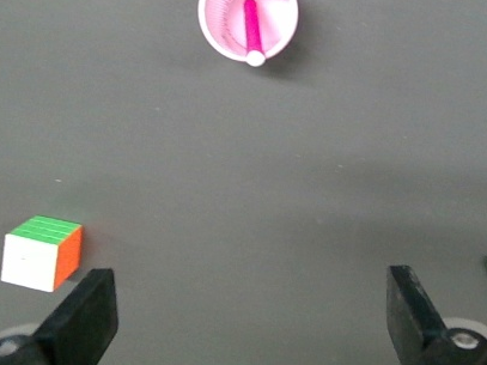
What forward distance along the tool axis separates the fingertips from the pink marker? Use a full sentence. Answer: Along the gripper's pointing direction, the pink marker lies ahead of the fingertips by 0.260 m.
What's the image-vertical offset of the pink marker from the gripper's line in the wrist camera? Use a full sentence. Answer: In the wrist camera image, the vertical offset of the pink marker from the gripper's pointing line is 0.097 m up.
